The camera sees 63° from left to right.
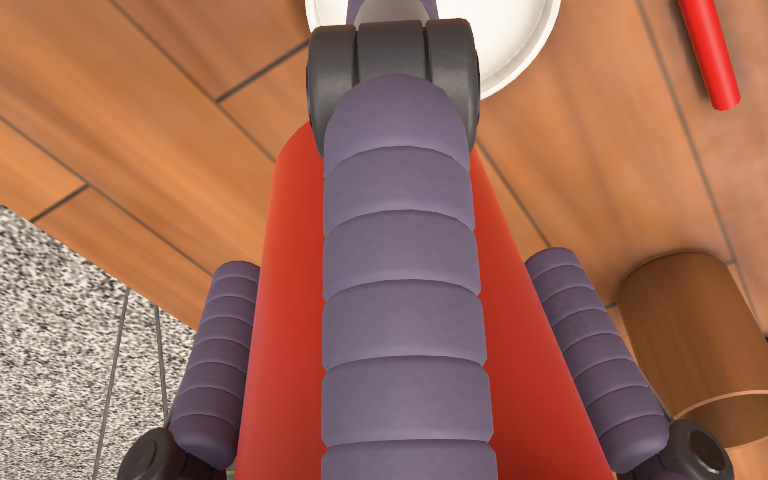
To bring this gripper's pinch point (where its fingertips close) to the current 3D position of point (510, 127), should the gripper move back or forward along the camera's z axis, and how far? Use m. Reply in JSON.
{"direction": "forward", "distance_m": 0.174}

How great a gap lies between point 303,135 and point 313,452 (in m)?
0.08

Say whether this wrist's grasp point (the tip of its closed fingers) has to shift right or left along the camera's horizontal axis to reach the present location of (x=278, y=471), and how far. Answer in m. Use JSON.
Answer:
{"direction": "left", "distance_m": 0.019}

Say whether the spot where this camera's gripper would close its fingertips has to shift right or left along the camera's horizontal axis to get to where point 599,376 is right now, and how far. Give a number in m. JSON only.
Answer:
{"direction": "right", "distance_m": 0.037}

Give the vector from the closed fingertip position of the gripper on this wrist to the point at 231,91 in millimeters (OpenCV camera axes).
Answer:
(-74, -63, 156)

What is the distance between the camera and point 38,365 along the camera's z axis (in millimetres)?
1914

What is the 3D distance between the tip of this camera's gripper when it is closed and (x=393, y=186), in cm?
8.1

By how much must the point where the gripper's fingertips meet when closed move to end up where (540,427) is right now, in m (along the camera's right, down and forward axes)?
(0.018, 0.032, -0.044)

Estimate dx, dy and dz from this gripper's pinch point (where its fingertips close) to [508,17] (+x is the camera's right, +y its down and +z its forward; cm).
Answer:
(4.8, -8.8, 13.0)

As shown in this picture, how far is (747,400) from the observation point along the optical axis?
1.184 feet

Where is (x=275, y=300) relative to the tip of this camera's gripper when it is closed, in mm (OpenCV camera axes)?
(-24, 16, -16)

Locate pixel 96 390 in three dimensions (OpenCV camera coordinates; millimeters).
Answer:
(-926, 485, 2026)

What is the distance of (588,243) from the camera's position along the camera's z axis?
14.51 inches

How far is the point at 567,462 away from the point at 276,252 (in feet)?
0.22

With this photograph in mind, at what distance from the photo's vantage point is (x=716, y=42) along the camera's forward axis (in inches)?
10.38

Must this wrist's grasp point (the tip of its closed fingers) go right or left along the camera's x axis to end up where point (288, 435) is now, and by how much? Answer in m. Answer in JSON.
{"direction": "left", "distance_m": 0.018}

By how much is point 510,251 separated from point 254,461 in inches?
2.44

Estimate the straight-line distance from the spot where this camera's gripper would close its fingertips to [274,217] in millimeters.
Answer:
29

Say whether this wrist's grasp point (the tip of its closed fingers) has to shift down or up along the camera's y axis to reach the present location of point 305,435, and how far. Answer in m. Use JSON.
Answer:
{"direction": "down", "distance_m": 0.033}

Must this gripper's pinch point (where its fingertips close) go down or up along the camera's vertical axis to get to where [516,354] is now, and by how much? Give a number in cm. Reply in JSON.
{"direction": "down", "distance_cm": 2.3}
